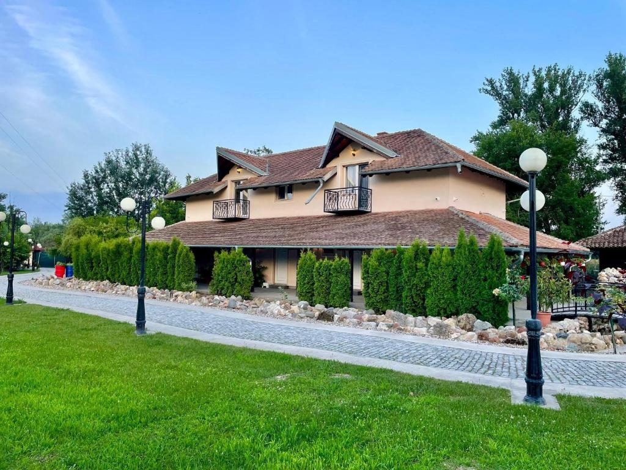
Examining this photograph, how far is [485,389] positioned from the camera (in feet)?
19.8

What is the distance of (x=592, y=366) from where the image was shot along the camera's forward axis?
755 centimetres

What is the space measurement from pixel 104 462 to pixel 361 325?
8886 mm

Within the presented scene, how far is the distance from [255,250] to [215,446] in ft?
64.8

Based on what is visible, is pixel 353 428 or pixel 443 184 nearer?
pixel 353 428

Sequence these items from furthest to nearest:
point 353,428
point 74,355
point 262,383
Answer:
1. point 74,355
2. point 262,383
3. point 353,428

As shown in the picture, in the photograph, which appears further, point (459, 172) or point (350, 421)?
point (459, 172)

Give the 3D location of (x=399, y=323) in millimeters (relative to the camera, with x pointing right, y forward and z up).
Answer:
(2450, 12039, -2502)

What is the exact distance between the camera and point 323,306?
46.9 feet

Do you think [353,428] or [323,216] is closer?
[353,428]

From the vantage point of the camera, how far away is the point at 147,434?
4.35 meters

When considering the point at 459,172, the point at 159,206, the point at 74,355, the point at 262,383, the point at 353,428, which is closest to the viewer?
the point at 353,428

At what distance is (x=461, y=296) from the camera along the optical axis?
12.1 m

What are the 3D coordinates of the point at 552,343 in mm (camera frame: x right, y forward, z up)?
(5234, 9297, -2373)

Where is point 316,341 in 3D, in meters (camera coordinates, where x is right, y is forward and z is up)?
(0.09, 9.81, -2.45)

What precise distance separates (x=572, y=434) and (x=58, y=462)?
16.4ft

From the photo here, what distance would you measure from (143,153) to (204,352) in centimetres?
5753

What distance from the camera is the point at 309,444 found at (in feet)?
13.6

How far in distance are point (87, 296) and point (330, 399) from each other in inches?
667

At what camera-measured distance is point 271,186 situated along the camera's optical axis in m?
21.9

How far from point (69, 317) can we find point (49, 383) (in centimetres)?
720

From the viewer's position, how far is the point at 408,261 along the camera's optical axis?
13.1 metres

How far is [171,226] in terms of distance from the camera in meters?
25.9
